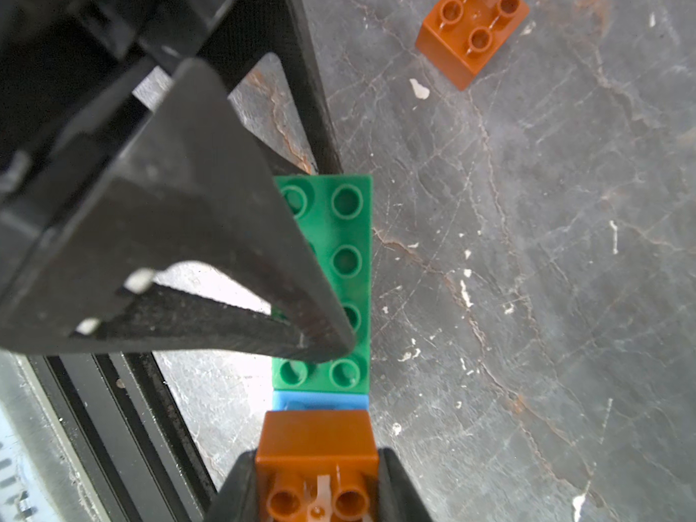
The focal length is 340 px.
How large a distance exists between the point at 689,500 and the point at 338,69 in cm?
27.5

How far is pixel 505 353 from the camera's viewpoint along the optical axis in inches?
7.27

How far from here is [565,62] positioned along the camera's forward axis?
0.569 feet

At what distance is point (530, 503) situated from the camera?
0.191 m

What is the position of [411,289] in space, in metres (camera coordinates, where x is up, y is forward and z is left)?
(-0.014, 0.182, -0.032)

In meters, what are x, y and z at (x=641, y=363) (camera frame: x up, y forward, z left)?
(-0.049, 0.185, -0.147)

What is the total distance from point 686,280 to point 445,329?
115 millimetres

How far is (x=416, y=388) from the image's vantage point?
186mm

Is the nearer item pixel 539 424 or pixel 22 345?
pixel 22 345

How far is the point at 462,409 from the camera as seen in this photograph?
0.187 m

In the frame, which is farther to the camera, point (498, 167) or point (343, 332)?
point (498, 167)

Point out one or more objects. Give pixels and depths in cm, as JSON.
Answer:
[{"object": "brown square brick", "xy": [318, 498], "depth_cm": 8.5}, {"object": "blue brick", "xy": [321, 403], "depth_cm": 10.6}, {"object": "green oblong brick", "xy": [344, 267], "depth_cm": 10.4}]

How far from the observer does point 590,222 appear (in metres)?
0.179

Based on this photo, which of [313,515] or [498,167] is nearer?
[313,515]

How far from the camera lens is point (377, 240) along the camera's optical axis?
180 millimetres

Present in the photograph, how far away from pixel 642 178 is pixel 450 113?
0.095 meters

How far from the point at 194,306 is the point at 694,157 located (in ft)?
0.746

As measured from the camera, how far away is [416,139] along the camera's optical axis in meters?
0.176
